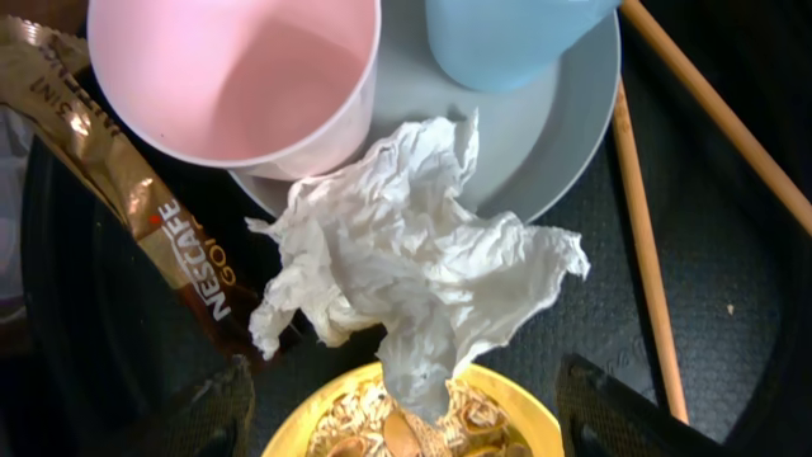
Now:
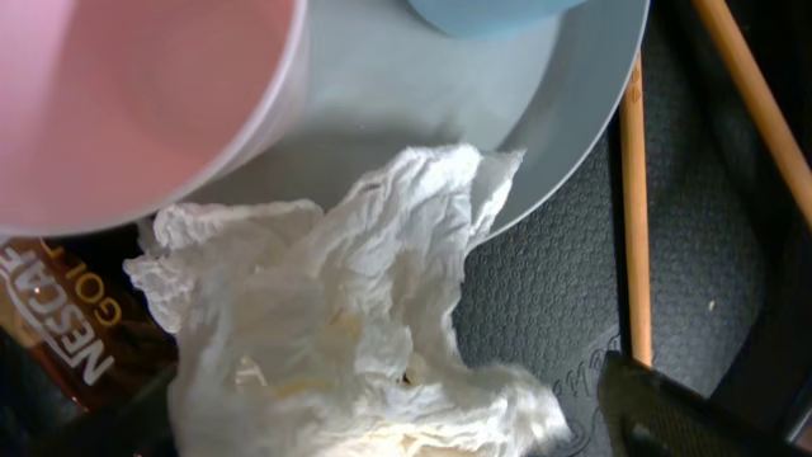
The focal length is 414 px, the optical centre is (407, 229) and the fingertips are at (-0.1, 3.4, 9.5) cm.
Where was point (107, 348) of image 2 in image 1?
[226, 300]
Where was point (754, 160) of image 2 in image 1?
[738, 173]
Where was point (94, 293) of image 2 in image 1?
[220, 260]
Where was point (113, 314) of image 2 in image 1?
[231, 278]
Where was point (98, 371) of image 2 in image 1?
[221, 313]
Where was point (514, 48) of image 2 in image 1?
[523, 102]
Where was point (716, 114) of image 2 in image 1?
[703, 145]
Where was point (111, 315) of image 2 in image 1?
[229, 278]
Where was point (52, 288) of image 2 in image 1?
[197, 248]
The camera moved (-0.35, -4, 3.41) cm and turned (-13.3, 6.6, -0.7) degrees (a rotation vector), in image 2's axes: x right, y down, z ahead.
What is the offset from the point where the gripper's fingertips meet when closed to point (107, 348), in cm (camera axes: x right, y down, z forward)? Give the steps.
In image 1: (226, 300)
Lens distortion: small
Without the rotation = (226, 300) rotated by (13.3, -6.6, 0.7) degrees = (168, 202)
Parallax in y = 202 − 348 = -146 px
Pixels from centre = 202 − 229 = -27 px
Depth = (focal length × move down − pixels from centre × move ahead) / parallax = (414 × (-4) − (-27) × 3.41) / (-146) = (-1656 − (-92.07)) / (-146) = -1563.93 / (-146) = 10.7 cm
Right of the camera = (x − centre x) × depth / focal length = (107 − 407) × 10.7 / 414 = -7.8 cm
Down from the camera = (y − centre y) × depth / focal length = (348 − 229) × 10.7 / 414 = 3.1 cm
Offset = (right, down, depth) − fingertips = (-7.8, 3.1, 10.7) − (-0.1, 3.4, 9.5) = (-7.7, -0.3, 1.2) cm
Would closing now pinch that exact spot? no
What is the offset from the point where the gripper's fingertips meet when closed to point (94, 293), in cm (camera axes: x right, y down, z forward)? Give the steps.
In image 1: (220, 260)
Lens distortion: small
Without the rotation = (220, 260) rotated by (13.3, -6.6, 0.7) degrees = (157, 159)
Parallax in y = 159 − 293 = -134 px
Pixels from centre = 159 − 229 = -70 px
Depth = (focal length × move down − pixels from centre × move ahead) / parallax = (414 × (-4) − (-70) × 3.41) / (-134) = (-1656 − (-238.7)) / (-134) = -1417.3 / (-134) = 10.6 cm
Right of the camera = (x − centre x) × depth / focal length = (94 − 407) × 10.6 / 414 = -8.0 cm
Down from the camera = (y − centre y) × depth / focal length = (293 − 229) × 10.6 / 414 = 1.6 cm
Offset = (right, down, depth) − fingertips = (-8.0, 1.6, 10.6) − (-0.1, 3.4, 9.5) = (-7.9, -1.8, 1.1) cm
Would closing now pinch that exact spot? no
